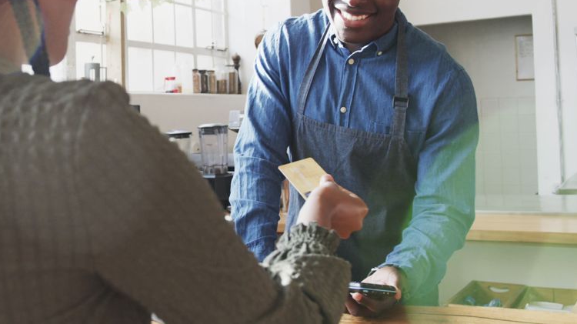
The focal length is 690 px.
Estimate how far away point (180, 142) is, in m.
3.801
